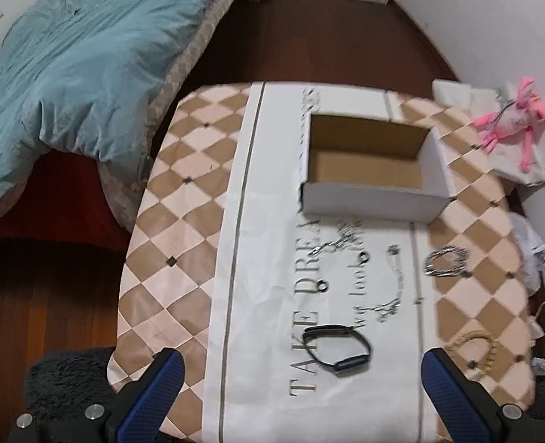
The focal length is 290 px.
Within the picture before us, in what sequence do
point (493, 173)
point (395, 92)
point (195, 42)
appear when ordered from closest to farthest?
point (493, 173)
point (195, 42)
point (395, 92)

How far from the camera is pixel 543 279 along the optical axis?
0.62 meters

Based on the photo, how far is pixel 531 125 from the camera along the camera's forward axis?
633 mm

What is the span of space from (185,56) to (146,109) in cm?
25.7

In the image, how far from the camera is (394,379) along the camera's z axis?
0.874 feet

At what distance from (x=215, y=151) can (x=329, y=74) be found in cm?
105.1

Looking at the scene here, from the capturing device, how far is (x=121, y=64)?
1.306 ft

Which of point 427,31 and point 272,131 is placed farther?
point 427,31

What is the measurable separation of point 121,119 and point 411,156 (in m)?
0.46

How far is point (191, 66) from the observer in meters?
0.66

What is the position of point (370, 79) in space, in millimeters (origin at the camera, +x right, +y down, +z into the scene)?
(440, -695, 1215)

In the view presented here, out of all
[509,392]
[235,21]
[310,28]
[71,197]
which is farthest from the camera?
[235,21]

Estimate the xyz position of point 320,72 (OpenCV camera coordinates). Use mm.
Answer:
(210, -716, 1243)

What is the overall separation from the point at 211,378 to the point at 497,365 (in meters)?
0.36

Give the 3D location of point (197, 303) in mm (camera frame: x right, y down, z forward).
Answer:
(-90, 94, 324)

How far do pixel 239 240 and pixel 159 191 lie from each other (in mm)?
152

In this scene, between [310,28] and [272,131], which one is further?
[310,28]

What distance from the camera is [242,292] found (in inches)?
12.90

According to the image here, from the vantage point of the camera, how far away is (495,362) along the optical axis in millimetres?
255

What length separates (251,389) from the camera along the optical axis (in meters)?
0.28

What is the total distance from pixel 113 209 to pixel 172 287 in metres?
0.29

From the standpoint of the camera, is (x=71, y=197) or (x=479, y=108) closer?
(x=71, y=197)

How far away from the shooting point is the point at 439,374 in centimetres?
8.1
